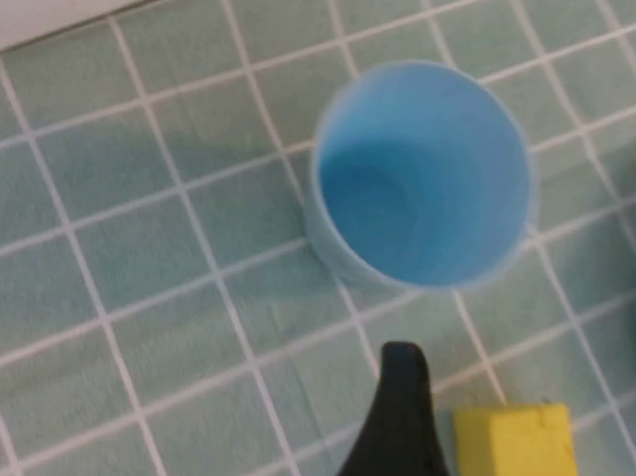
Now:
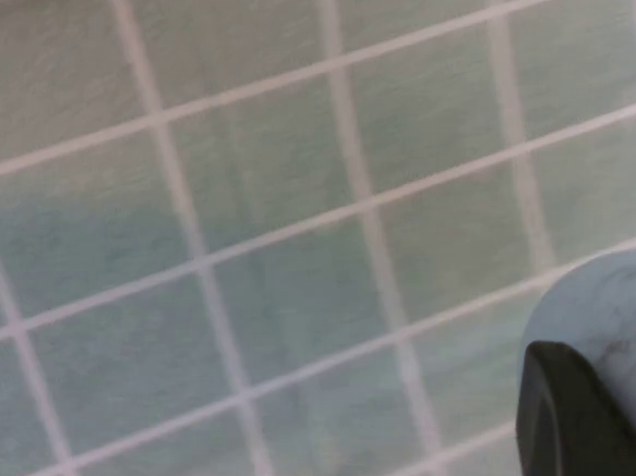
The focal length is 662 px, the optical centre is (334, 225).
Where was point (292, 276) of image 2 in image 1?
[232, 196]
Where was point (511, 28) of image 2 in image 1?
[360, 43]
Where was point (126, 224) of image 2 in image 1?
[123, 160]
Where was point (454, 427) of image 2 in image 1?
[351, 302]
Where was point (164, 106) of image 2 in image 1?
[146, 92]
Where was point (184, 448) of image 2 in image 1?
[164, 311]
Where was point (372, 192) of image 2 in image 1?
[281, 142]
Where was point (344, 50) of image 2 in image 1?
[256, 58]
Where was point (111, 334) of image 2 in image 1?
[115, 232]
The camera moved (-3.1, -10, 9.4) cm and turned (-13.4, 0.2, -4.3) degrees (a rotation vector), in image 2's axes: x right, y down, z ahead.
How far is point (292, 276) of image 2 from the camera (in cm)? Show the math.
Match in image 1: (232, 196)
Lens distortion: small
With the camera's turn undone = (232, 196) rotated by (13.4, -0.2, 4.3) degrees = (234, 28)
Shift in y = 28 - 276 = -248 px
Pixels from centre = 28 - 225 = -197 px
Depth = (focal length · move down - pixels from centre · move ahead) / shift = (662 · (-10) - (-197) · 9.4) / (-248) = (-6620 - (-1851.8)) / (-248) = -4768.2 / (-248) = 19.2 cm
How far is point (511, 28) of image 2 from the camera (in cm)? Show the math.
Match in image 1: (360, 43)
Lens distortion: small
With the camera's turn undone = (360, 43) rotated by (13.4, -0.2, 4.3) degrees = (381, -136)
Shift in y = -136 - 28 = -164 px
Pixels from centre = -136 - 225 = -361 px
Depth = (focal length · move down - pixels from centre · move ahead) / shift = (662 · (-10) - (-361) · 9.4) / (-164) = (-6620 - (-3393.4)) / (-164) = -3226.6 / (-164) = 19.7 cm
